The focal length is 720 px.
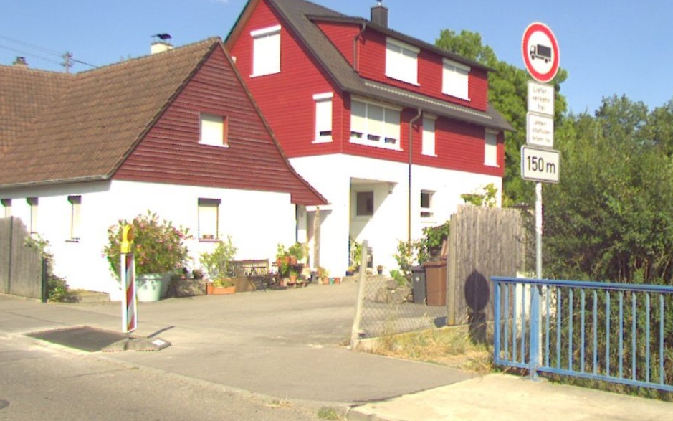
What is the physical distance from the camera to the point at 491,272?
1125 cm

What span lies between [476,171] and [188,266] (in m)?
15.6

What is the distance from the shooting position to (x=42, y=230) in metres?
21.3

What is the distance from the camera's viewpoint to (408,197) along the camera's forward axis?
27.1 metres

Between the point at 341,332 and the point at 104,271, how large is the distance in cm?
884

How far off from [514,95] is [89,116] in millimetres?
32667

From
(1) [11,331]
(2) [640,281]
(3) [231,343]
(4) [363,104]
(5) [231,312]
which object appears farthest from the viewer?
(4) [363,104]

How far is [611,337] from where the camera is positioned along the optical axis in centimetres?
740

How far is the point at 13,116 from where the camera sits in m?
38.8

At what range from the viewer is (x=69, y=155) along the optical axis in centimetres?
2154

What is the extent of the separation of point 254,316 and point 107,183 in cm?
553

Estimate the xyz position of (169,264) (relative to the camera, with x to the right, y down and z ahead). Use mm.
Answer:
(-3982, 1276, 18149)

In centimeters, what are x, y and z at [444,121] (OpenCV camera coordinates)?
(428, -343, 2808)

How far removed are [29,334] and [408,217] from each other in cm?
1625

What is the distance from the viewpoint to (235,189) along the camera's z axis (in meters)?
21.6

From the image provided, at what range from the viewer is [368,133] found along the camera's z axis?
25558 mm

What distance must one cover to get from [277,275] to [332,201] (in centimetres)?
378

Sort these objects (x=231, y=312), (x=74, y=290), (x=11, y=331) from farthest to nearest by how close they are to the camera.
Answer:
(x=74, y=290)
(x=231, y=312)
(x=11, y=331)

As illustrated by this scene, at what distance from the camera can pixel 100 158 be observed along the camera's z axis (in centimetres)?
2013

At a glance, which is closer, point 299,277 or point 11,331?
point 11,331

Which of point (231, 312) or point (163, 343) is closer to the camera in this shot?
point (163, 343)

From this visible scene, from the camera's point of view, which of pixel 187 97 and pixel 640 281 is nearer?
pixel 640 281

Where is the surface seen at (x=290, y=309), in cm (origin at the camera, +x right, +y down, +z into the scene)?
(-107, 235, 1782)
